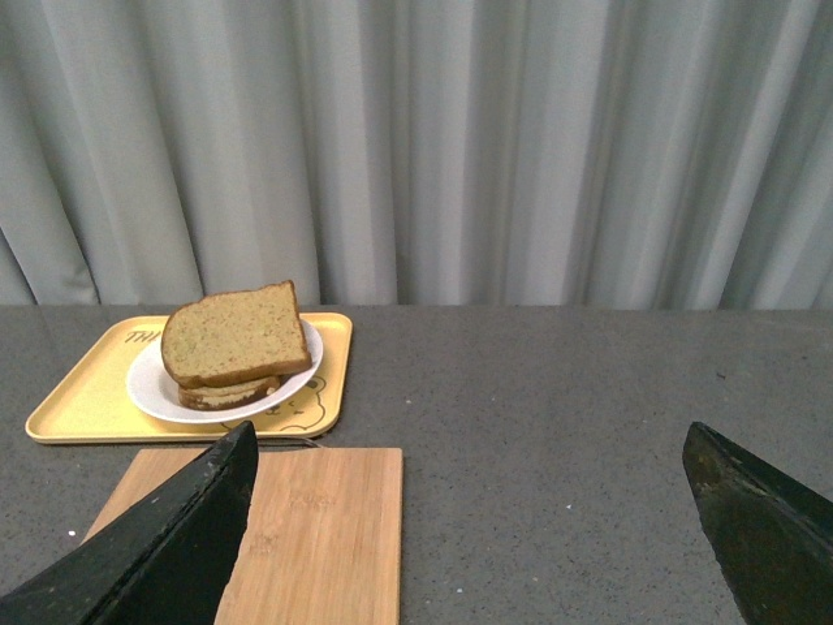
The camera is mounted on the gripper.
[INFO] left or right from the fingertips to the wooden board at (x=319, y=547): left
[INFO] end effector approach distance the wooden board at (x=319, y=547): 166 mm
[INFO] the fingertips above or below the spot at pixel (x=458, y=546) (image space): above
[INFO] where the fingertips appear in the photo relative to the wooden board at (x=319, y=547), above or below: above
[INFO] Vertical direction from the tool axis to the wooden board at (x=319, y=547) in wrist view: down
